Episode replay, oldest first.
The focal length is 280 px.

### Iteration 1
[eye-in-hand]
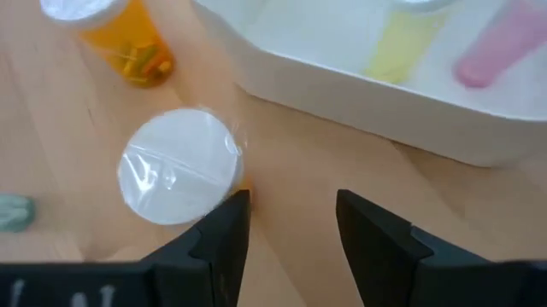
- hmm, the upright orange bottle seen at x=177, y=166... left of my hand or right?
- left

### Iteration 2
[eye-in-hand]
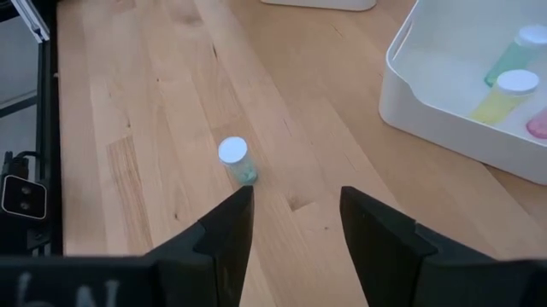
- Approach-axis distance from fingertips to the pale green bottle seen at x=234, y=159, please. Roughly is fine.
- 13 centimetres

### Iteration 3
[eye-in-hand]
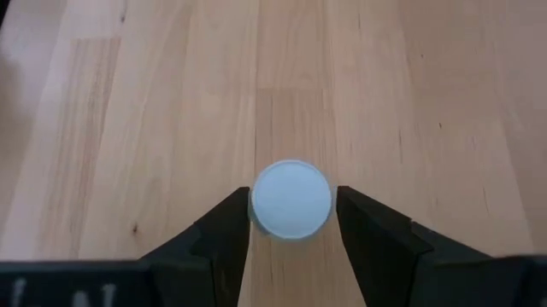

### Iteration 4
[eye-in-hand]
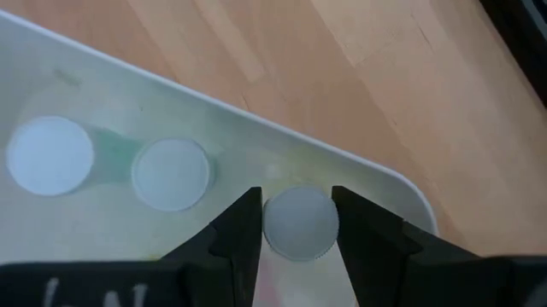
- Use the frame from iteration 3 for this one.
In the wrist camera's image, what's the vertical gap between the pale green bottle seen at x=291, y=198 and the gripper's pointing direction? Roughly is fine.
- up: 1 centimetre
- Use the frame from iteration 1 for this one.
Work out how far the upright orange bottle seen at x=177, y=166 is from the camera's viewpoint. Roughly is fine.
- 10 centimetres
